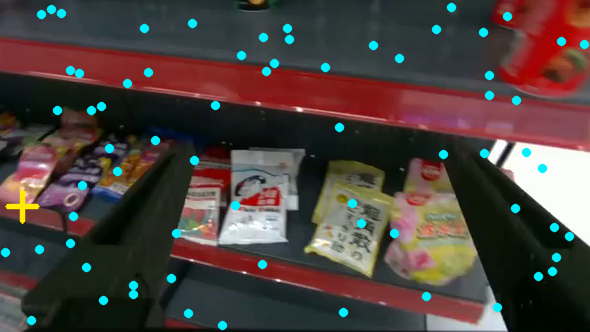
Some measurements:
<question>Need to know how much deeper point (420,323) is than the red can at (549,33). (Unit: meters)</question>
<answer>0.679 m.</answer>
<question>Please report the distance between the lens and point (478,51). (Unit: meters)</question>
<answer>0.346 m.</answer>
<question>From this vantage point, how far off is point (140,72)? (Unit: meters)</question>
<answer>0.351 m.</answer>
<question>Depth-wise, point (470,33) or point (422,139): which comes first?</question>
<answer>Point (470,33).</answer>
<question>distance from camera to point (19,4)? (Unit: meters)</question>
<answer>0.483 m.</answer>
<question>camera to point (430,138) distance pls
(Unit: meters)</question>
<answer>0.722 m.</answer>
